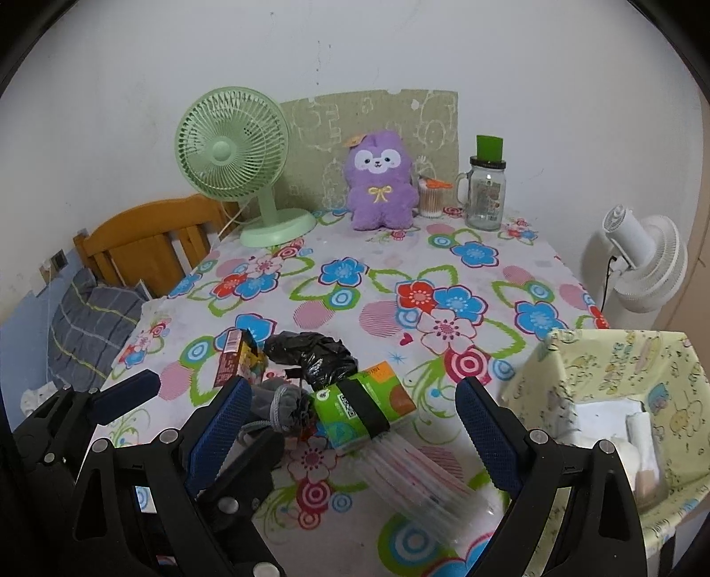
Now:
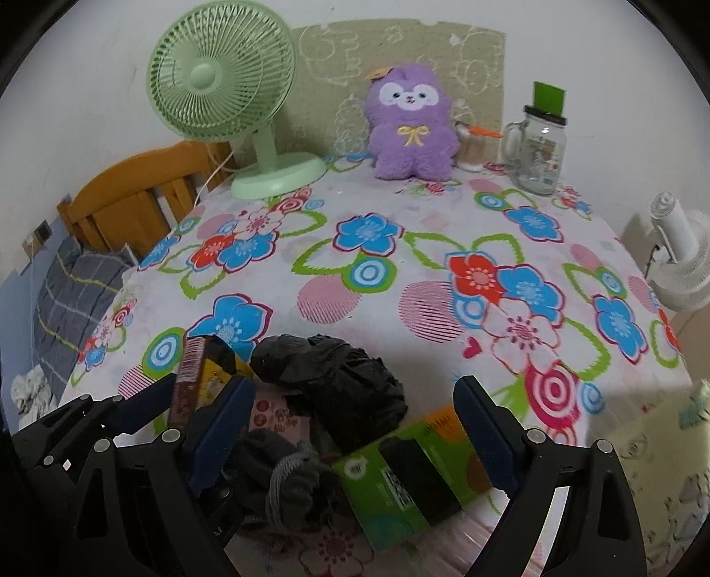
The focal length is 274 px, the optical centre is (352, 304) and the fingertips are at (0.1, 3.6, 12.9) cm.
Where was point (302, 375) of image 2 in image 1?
[295, 347]
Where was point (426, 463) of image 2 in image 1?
[364, 393]
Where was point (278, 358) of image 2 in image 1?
[281, 342]
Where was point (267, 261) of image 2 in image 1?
[272, 292]
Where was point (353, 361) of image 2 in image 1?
[324, 341]
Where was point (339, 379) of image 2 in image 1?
[316, 349]
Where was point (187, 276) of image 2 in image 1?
[212, 302]
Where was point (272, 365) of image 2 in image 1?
[277, 348]
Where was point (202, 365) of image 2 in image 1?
[240, 344]
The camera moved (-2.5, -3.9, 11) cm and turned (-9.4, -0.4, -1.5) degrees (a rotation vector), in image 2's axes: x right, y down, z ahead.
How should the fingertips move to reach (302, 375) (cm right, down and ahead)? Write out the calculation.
Same point in image 1: (295, 347)
Lens distortion: small
Without the rotation = (295, 347) rotated by (9.4, 0.4, 1.5) degrees = (297, 300)
Disparity in y = 300 − 375 = -75 px
Pixels from centre = 300 − 304 = -4 px
Depth = (focal length × move down − pixels from centre × move ahead) ÷ disparity = (274 × (-3.9) − (-4) × 11) ÷ (-75) = (-1068.6 − (-44)) ÷ (-75) = -1024.6 ÷ (-75) = 13.7 cm
Right of the camera ≈ -2.6 cm
Down from the camera ≈ 3.7 cm
From the fingertips = (right, down, depth) − fingertips = (-2.6, 3.7, 13.7) − (0.1, 3.6, 12.9) = (-2.7, 0.1, 0.8) cm
Between the fingers? maybe
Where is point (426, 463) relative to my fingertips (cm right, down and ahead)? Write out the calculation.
Same point in image 1: (364, 393)
Lens distortion: too large to triangulate
Depth by eye ≈ 11.0 cm
Right of the camera ≈ 3.5 cm
Down from the camera ≈ 7.5 cm
From the fingertips = (right, down, depth) − fingertips = (3.5, 7.5, 11.0) − (0.1, 3.6, 12.9) = (3.4, 3.9, -1.9) cm
Between the fingers? no
